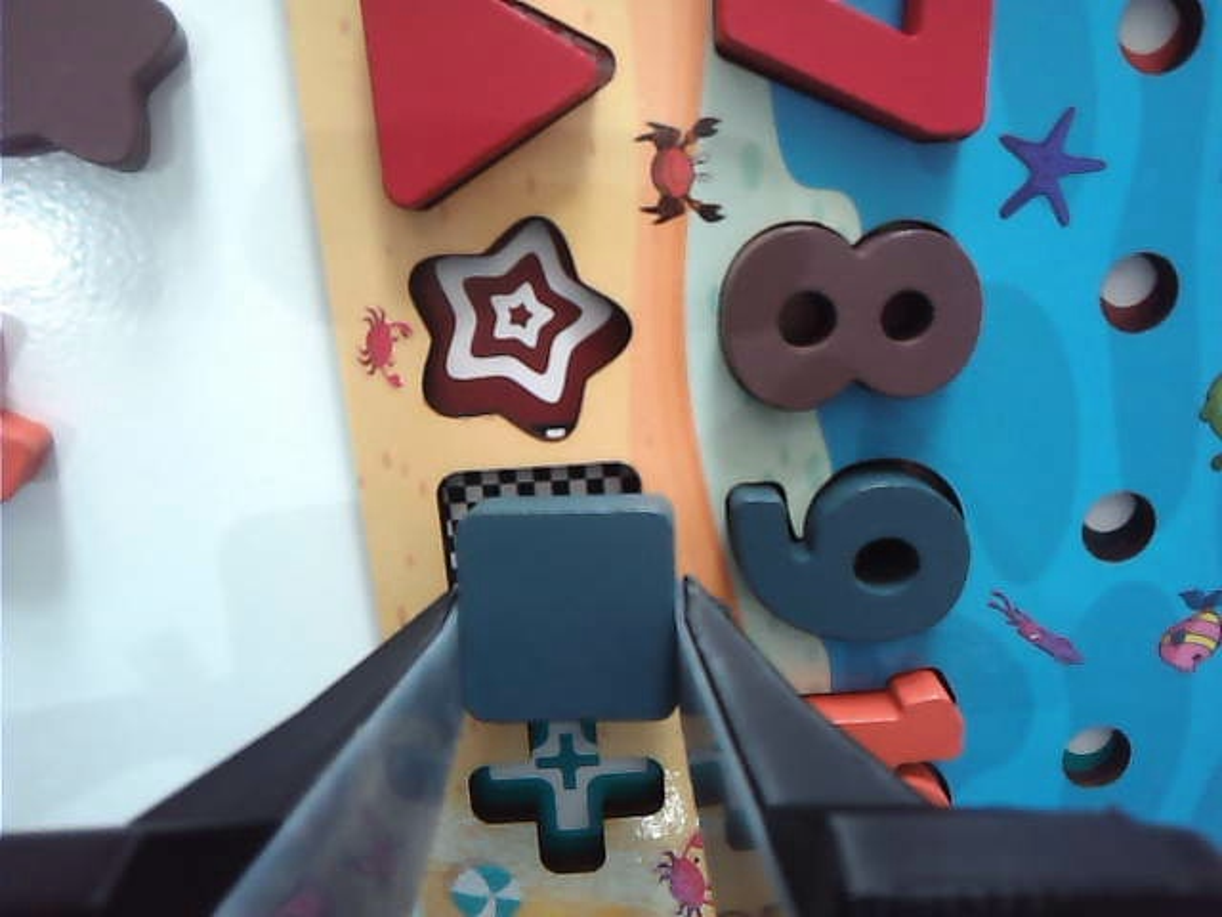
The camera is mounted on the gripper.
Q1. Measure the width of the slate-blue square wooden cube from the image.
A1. Probably around 0.031 meters.

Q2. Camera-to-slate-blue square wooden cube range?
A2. Close to 0.126 meters.

